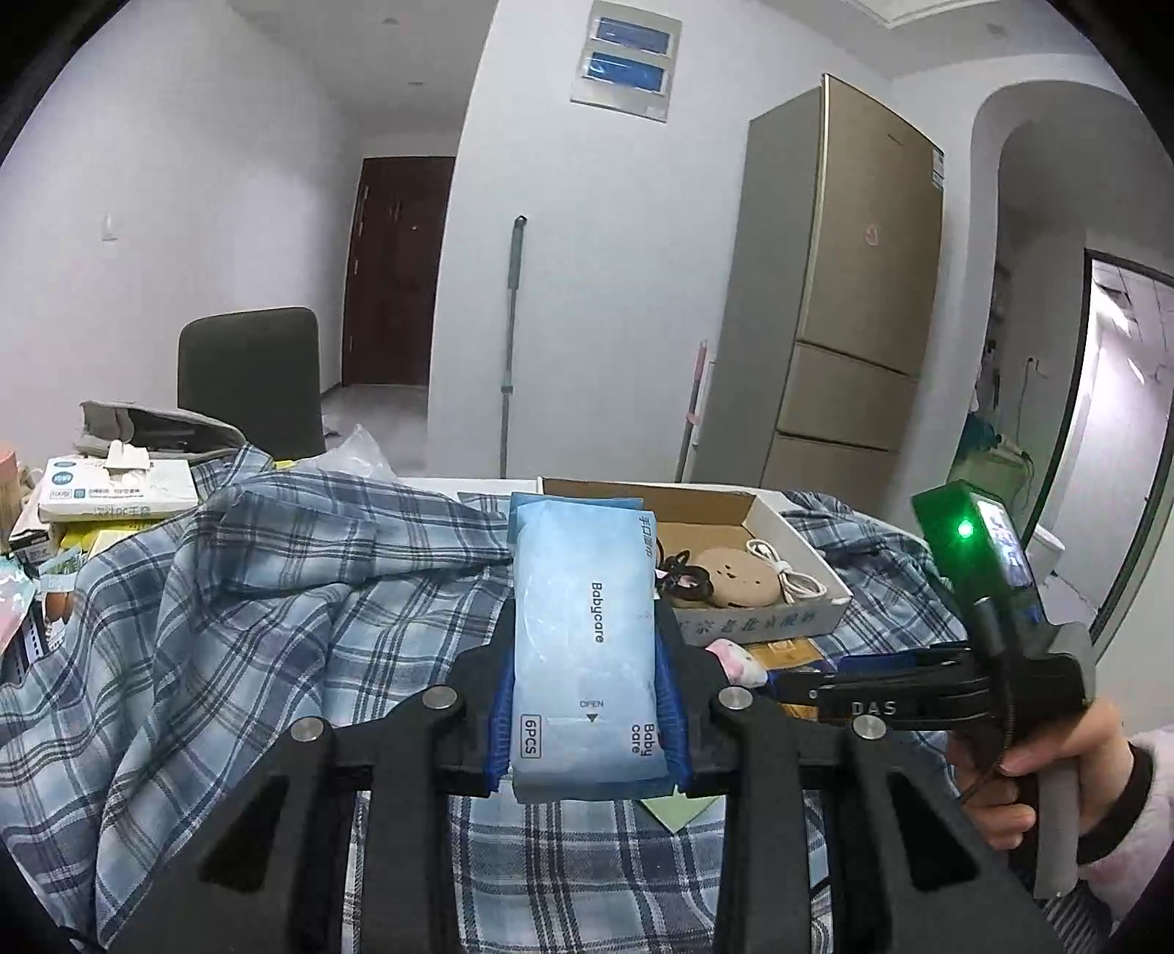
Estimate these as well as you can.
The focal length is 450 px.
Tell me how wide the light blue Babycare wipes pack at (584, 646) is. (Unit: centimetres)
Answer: 3.2 cm
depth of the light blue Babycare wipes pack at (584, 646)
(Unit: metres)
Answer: 0.098 m
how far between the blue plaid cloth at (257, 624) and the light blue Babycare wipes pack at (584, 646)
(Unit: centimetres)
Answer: 23.9 cm
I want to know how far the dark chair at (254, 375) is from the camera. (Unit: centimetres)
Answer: 74.8 cm
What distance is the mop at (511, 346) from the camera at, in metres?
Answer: 1.346 m
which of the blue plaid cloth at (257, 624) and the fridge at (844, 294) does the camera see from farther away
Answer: The fridge
